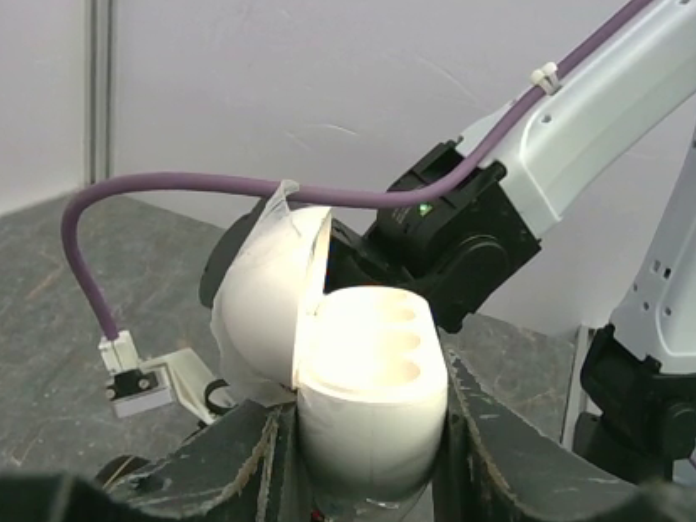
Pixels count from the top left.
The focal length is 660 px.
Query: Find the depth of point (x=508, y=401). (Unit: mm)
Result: I'd estimate 648 mm.
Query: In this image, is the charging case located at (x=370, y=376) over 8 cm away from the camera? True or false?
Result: true
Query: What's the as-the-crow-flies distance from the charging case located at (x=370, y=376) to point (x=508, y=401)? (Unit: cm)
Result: 57.5 cm or so.
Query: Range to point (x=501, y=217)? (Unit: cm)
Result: Roughly 33.3 cm.
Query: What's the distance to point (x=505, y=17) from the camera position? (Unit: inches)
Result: Around 28.9 in.
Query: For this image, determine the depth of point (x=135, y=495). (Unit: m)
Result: Point (x=135, y=495) sits about 0.071 m away.
